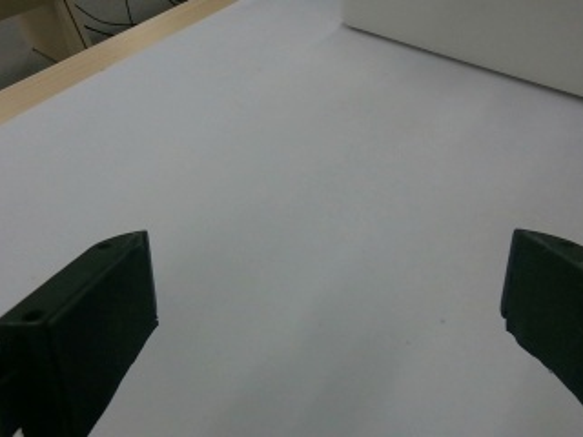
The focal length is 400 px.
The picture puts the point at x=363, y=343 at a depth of 19.0 cm.
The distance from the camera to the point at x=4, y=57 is 180.5 cm.
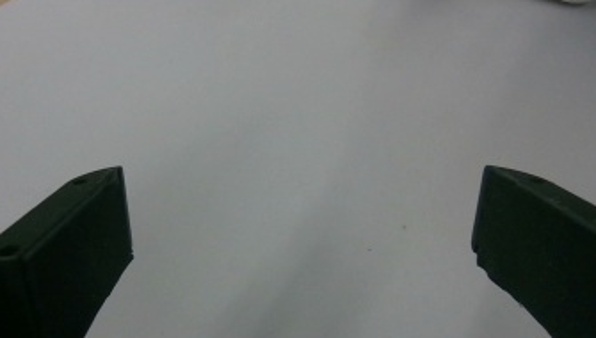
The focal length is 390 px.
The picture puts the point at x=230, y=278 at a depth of 17.6 cm.
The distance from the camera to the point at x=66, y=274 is 6.7 cm.
